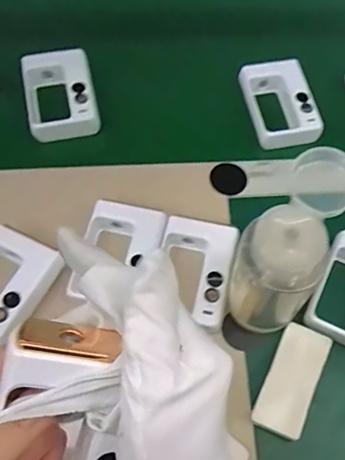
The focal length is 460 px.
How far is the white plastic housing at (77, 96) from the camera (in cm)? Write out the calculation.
Edge pixels: (53, 51), (66, 139)
True size: about 9.5 cm
Size in the image = sqrt((66 - 53)^2 + (139 - 51)^2) = 89 px
Depth = focal length * true size / size in the image = 460 * 9.5 / 89 = 49.1 cm
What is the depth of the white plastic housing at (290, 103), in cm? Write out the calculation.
Edge pixels: (267, 62), (294, 146)
True size: about 9.6 cm
Size in the image = sqrt((294 - 267)^2 + (146 - 62)^2) = 88 px
Depth = focal length * true size / size in the image = 460 * 9.6 / 88 = 50.2 cm
